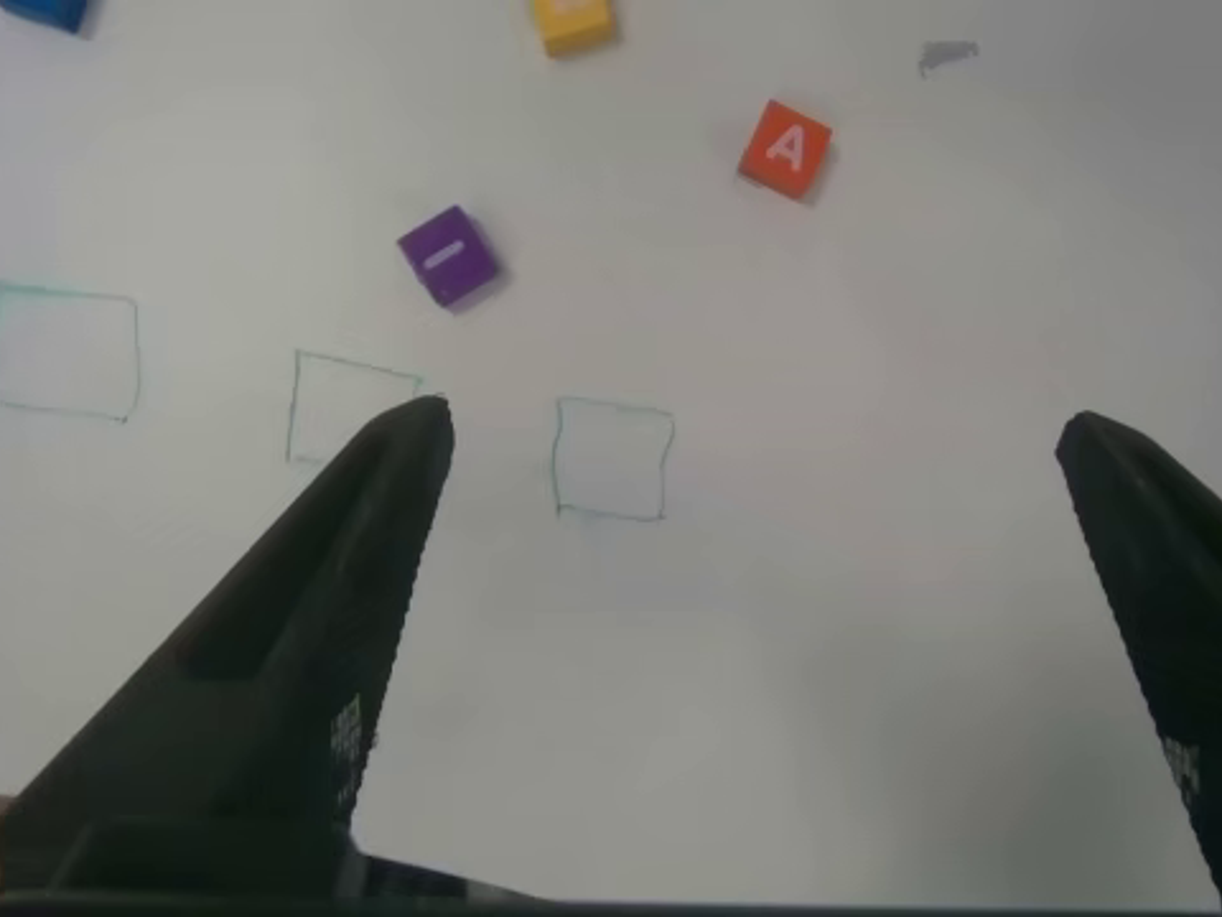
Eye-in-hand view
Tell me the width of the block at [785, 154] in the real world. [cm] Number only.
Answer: 2.9
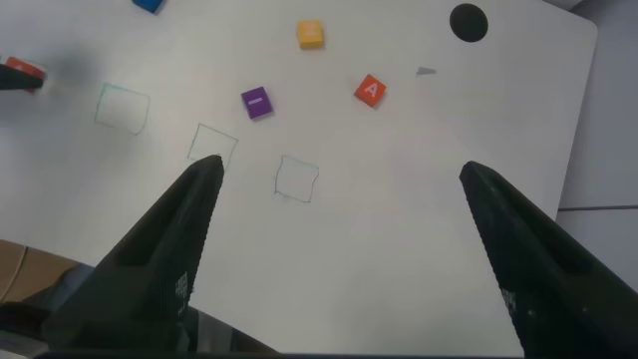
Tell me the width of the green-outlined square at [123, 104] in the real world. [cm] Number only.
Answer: 6.1
